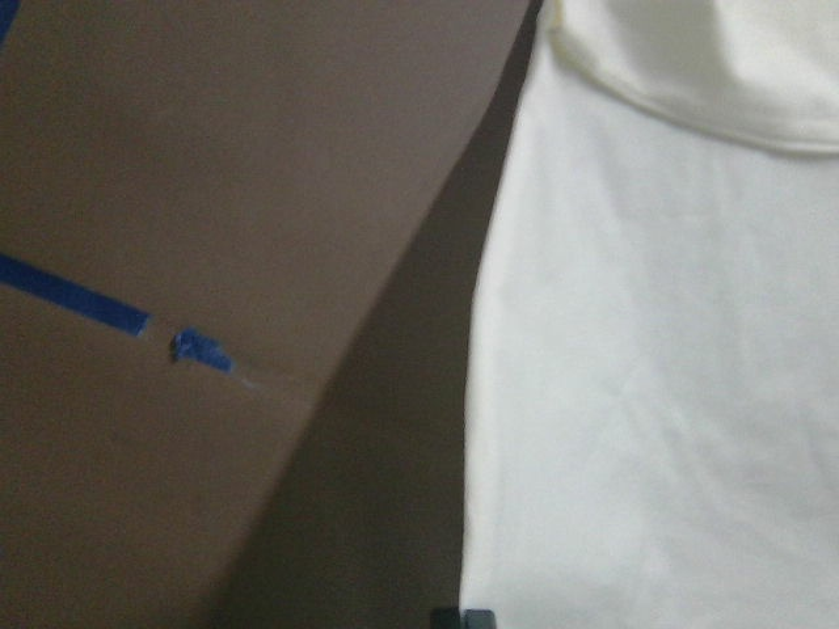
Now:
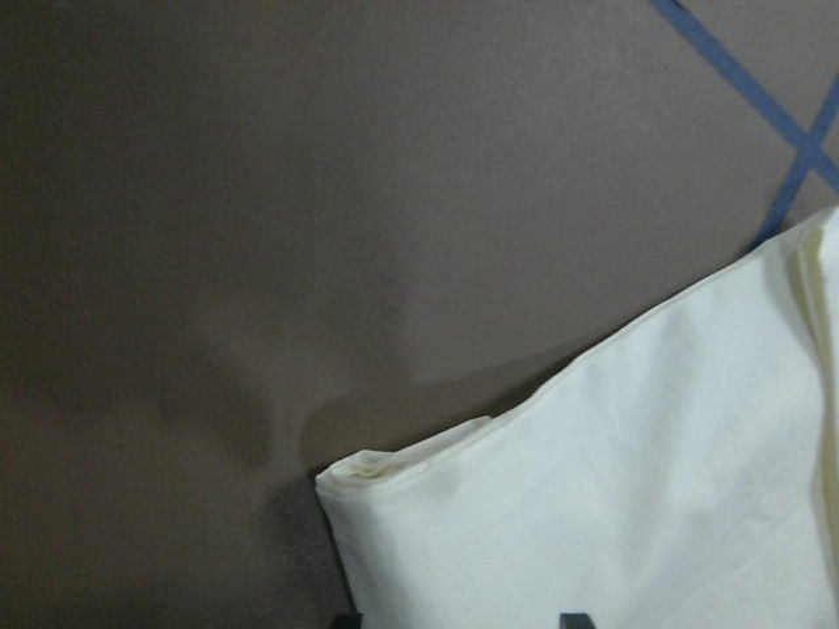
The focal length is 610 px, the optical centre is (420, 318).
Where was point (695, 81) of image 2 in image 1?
out of view
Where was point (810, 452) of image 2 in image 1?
out of view
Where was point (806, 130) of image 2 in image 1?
out of view
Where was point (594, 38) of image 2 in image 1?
out of view
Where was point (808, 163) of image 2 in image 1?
out of view
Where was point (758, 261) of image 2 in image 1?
out of view
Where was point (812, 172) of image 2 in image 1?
out of view
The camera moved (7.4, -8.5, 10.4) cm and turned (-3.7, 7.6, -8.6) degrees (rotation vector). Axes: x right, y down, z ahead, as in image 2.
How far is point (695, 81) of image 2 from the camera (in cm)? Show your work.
Same point in image 1: out of view, so can't triangulate
Depth by eye ≈ 24.7 cm
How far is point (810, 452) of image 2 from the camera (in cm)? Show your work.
Same point in image 1: out of view, so can't triangulate
Depth by eye ≈ 28.5 cm
